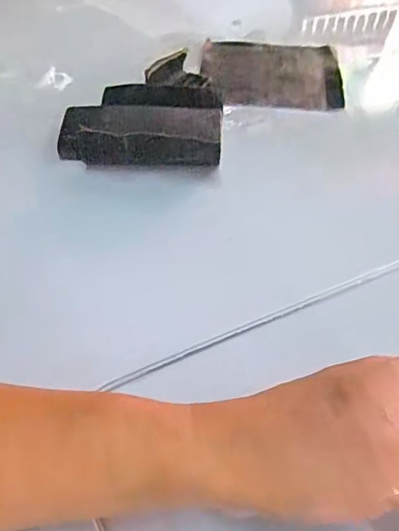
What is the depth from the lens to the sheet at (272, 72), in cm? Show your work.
Edge pixels: (199, 73), (342, 79)
True size across the line of sight: about 14.3 cm
Apparent size = sqrt((342 - 199)^2 + (79 - 73)^2) = 143 px
Focal length: about 480 px
Depth = focal length * true size / apparent size = 480 * 14.3 / 143 = 48.0 cm
